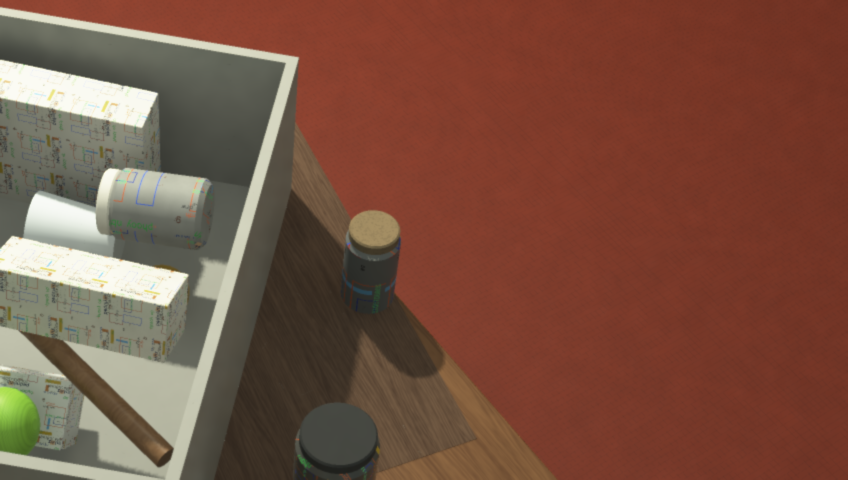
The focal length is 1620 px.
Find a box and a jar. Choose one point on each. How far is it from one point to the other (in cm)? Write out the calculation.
Box: at (91, 299), depth ≈ 161.1 cm
Jar: at (155, 208), depth ≈ 178.4 cm
Difference in the image plane ≈ 10.0 cm
Depth difference = 178.4 - 161.1 = 17.3 cm
Total distance = √(difference in the image plane² + depth difference²) = √(10.0² + 17.3²) = 20.0 cm
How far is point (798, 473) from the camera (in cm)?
259.3
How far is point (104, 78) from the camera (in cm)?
191.1
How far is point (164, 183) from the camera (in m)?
1.795
